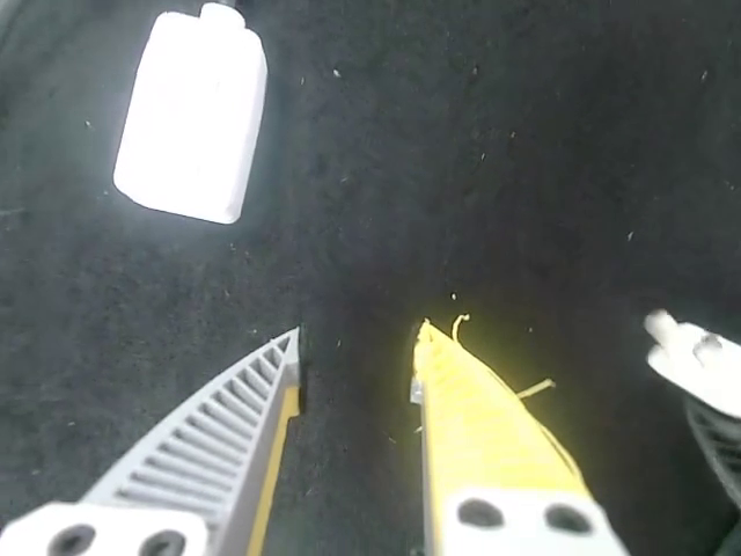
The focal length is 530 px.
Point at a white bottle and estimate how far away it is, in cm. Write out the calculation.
Pixel: (190, 115)
Opposite edges: (132, 94), (259, 122)
Apparent span = √((259 - 132)² + (122 - 94)²) = 130 px
Real span ≈ 3.2 cm
Depth = focal length · real span / apparent span = 530 · 3.2 / 130 = 13.0 cm
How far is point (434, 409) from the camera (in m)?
0.099
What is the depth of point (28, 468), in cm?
14.8
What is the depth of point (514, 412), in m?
0.093
